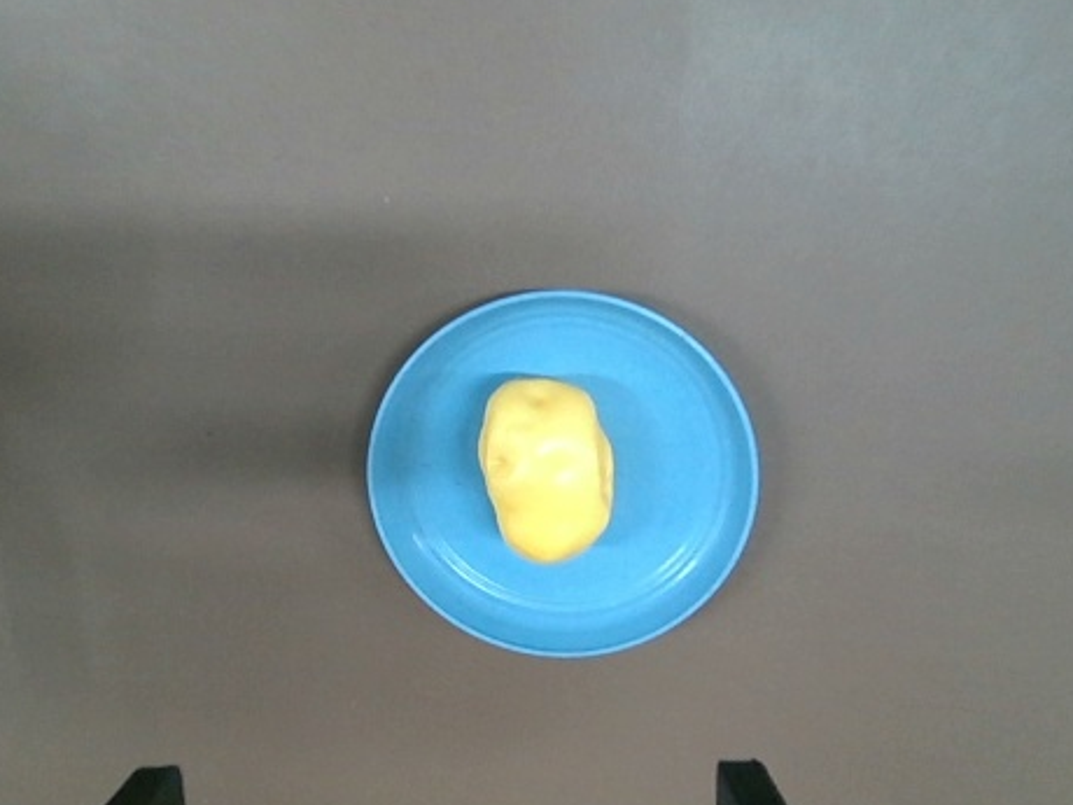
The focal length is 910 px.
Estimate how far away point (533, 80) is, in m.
0.419
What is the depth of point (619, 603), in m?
0.487
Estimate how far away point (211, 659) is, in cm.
53.6
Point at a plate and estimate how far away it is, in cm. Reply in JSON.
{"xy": [675, 418], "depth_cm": 45.4}
